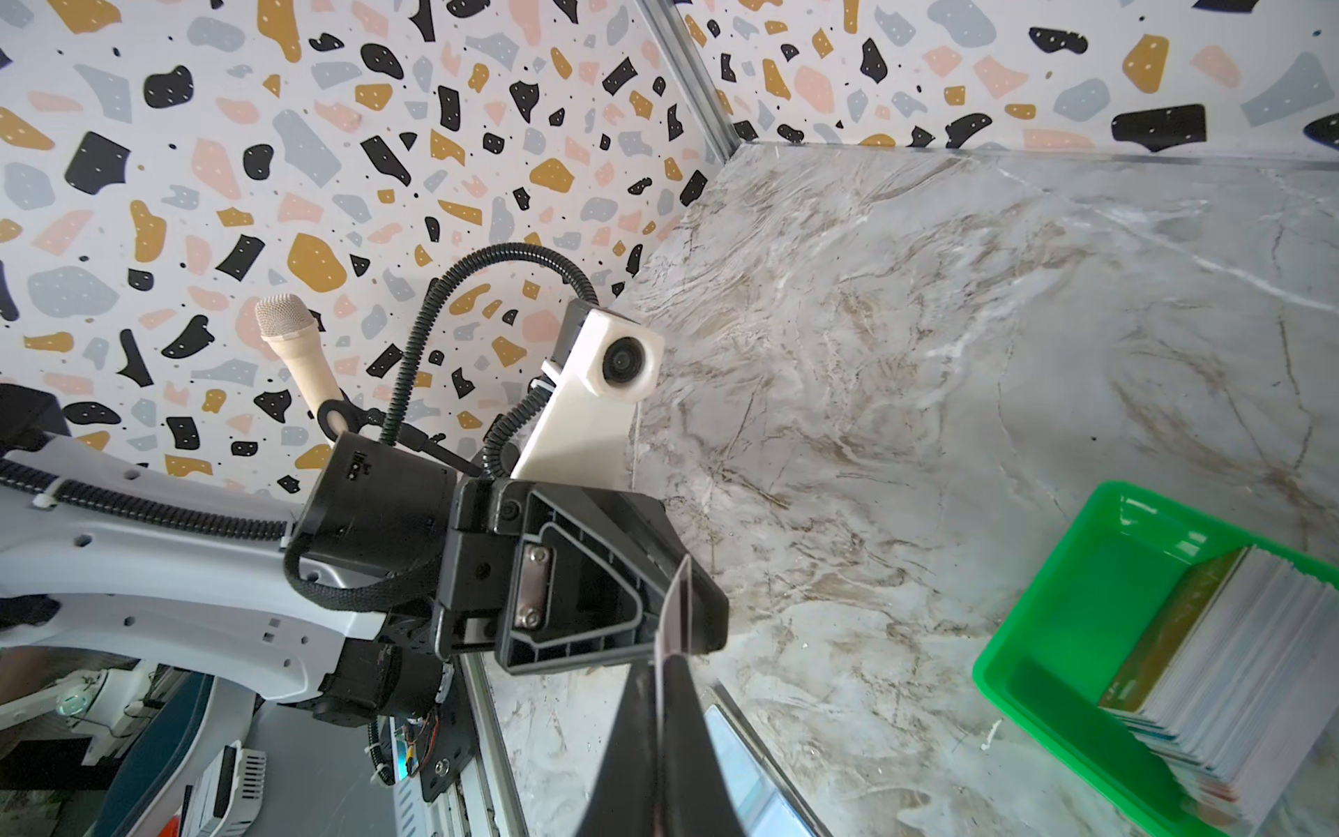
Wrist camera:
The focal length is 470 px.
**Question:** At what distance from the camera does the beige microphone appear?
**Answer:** The beige microphone sits about 471 mm away.

